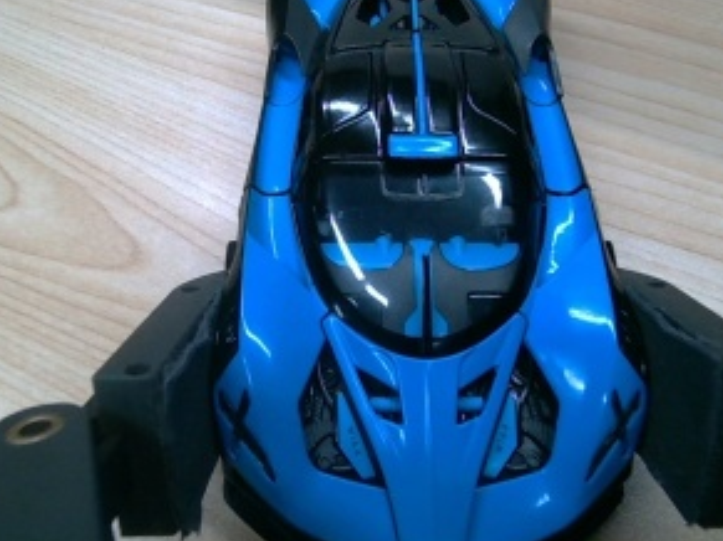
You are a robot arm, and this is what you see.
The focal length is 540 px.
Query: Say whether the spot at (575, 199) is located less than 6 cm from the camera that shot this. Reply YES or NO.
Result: NO
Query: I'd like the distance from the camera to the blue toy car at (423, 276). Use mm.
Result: About 77 mm
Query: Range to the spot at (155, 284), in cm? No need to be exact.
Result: About 12 cm
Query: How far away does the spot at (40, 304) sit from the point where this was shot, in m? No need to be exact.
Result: About 0.12 m
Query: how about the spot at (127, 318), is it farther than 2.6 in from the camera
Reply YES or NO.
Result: YES
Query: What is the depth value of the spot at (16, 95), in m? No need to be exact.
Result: About 0.15 m
